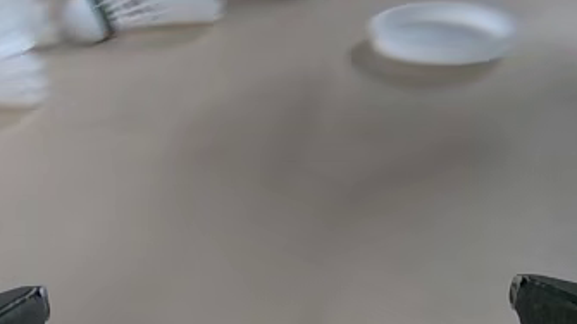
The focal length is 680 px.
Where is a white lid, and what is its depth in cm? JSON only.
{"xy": [431, 31], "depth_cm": 34.6}
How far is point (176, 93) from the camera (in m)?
0.31
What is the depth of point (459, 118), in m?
0.28
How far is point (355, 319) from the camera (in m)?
0.19
